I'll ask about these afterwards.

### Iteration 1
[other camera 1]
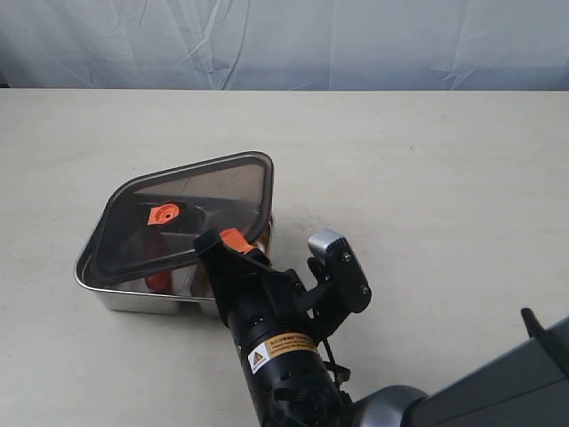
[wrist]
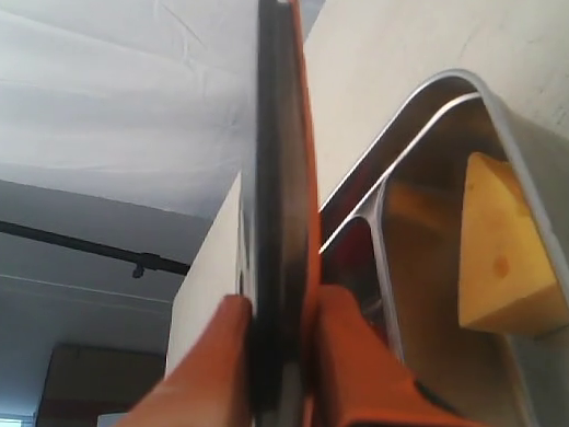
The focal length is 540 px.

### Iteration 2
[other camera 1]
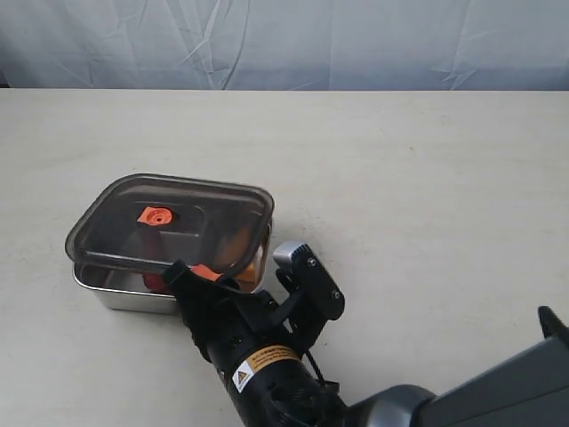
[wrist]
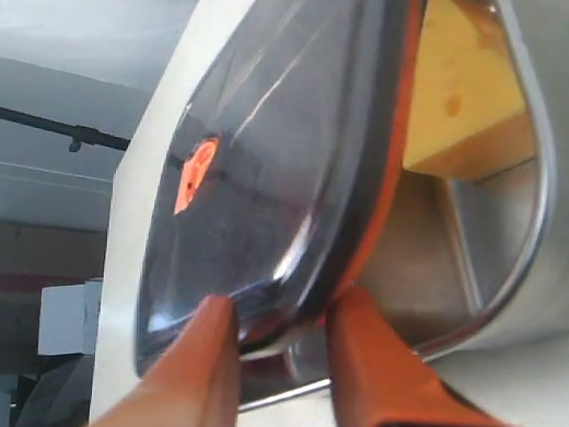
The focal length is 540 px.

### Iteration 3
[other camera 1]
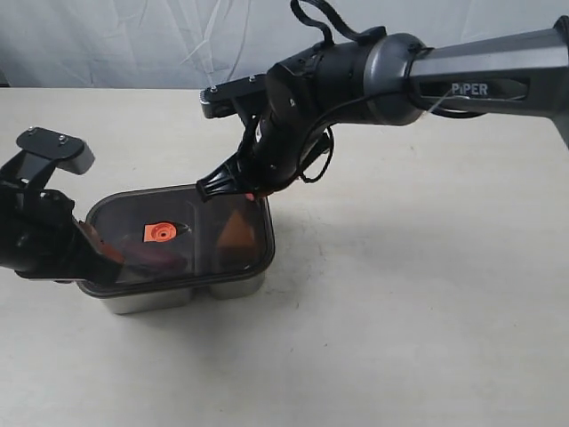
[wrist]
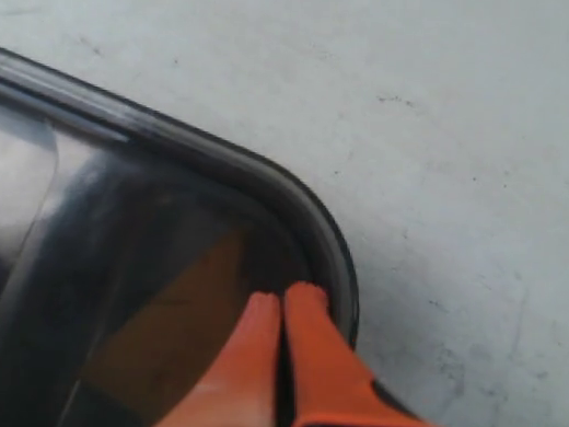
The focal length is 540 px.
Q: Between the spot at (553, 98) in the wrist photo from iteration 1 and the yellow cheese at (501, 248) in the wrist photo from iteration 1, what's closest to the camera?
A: yellow cheese at (501, 248) in the wrist photo from iteration 1
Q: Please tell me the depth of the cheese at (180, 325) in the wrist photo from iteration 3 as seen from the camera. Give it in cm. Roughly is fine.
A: 18
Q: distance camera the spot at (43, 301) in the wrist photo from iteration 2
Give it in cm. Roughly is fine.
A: 149
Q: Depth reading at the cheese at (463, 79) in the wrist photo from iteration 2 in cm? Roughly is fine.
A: 18
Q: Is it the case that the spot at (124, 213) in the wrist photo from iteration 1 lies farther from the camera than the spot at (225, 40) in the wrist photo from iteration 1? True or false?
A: True.
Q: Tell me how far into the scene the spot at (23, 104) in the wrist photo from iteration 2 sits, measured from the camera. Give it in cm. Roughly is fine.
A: 90
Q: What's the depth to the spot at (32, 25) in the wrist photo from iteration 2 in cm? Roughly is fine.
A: 75
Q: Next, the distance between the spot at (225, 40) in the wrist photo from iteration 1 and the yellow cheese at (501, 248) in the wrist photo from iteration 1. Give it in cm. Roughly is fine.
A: 55
